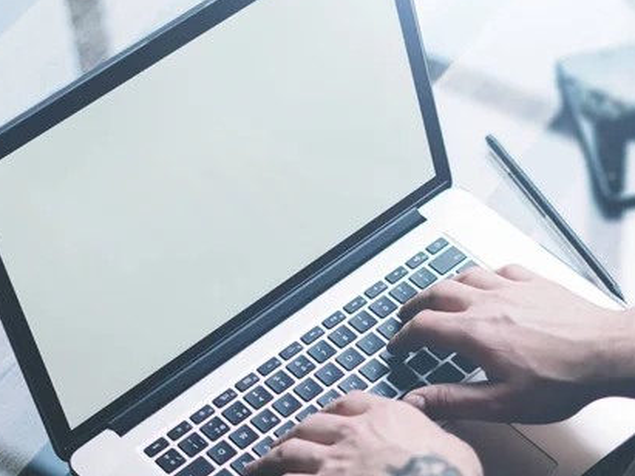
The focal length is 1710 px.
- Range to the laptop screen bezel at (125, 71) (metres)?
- 1.084 m
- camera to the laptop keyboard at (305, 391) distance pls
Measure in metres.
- 1.186 m
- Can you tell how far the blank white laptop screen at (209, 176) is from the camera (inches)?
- 45.7 in
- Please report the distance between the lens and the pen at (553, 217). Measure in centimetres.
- 132.7 cm
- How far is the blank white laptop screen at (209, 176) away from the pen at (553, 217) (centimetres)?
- 31.0 cm
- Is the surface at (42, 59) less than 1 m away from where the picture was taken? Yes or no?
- no
